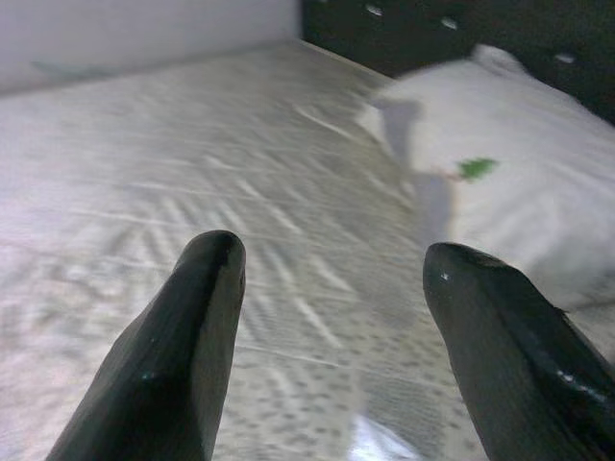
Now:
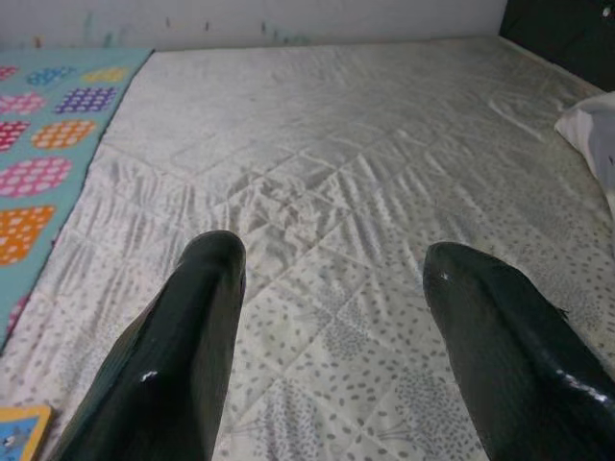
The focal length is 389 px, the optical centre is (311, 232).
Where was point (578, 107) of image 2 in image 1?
[368, 101]
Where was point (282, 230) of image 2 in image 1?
[82, 320]
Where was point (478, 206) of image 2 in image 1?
[294, 224]
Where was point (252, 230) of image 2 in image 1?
[41, 332]
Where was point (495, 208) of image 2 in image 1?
[311, 222]
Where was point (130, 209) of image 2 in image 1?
out of view
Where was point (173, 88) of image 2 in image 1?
out of view
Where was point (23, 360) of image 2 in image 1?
out of view
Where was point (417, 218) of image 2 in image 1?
hidden
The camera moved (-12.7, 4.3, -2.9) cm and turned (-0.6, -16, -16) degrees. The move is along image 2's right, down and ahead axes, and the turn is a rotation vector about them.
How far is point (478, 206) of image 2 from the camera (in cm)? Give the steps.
Match in image 1: (294, 224)
Lens distortion: small
Without the rotation = (294, 224) rotated by (0.6, 16, 16) degrees = (407, 231)
Disparity in x = 407 − 478 = -71 px
Pixels from centre = 407 − 311 = 96 px
Depth = (focal length × move right − pixels from centre × move ahead) ÷ disparity = (389 × (-12.7) − 96 × (-2.9)) ÷ (-71) = (-4940.3 − (-278.4)) ÷ (-71) = -4661.9 ÷ (-71) = 65.7 cm
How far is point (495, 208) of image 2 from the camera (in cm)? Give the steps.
Match in image 1: (311, 222)
Lens distortion: small
Without the rotation = (311, 222) rotated by (0.6, 16, 16) degrees = (425, 233)
Disparity in x = 425 − 495 = -70 px
Pixels from centre = 425 − 311 = 114 px
Depth = (focal length × move right − pixels from centre × move ahead) ÷ disparity = (389 × (-12.7) − 114 × (-2.9)) ÷ (-70) = (-4940.3 − (-330.6)) ÷ (-70) = -4609.7 ÷ (-70) = 65.9 cm
